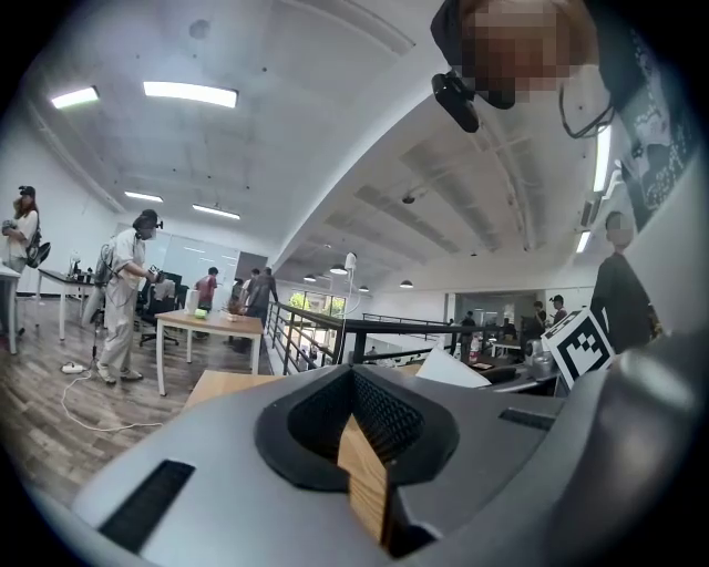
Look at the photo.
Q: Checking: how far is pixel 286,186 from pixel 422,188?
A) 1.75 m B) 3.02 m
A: B)
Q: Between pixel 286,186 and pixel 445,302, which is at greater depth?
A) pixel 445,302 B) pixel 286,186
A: A)
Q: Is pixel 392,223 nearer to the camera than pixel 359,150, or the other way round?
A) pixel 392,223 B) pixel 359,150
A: B)
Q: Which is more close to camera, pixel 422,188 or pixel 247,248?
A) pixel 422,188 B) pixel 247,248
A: A)
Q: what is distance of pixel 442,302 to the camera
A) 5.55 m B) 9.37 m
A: A)
